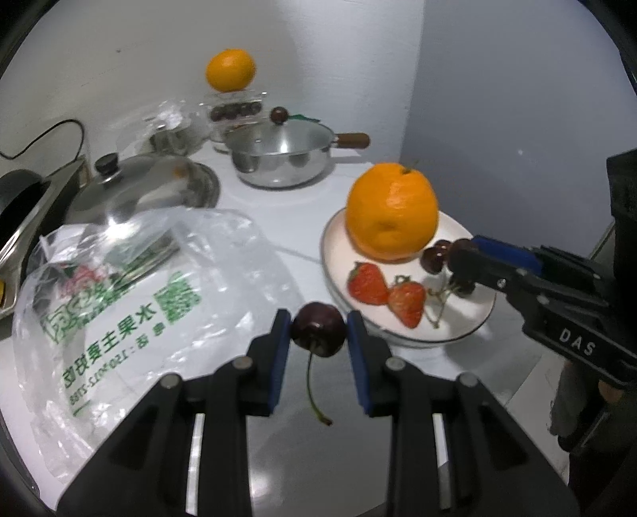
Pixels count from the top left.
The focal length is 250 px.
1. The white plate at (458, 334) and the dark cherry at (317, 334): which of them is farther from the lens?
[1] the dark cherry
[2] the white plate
2
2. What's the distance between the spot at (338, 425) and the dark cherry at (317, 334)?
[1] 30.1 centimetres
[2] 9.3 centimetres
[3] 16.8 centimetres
2
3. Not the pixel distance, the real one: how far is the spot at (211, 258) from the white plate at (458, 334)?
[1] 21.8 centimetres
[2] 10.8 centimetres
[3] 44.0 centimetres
1
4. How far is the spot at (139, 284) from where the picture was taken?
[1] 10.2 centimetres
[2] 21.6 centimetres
2
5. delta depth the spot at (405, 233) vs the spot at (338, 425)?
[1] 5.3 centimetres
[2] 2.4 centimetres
1
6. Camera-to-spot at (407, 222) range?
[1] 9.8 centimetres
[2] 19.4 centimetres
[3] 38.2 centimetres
2
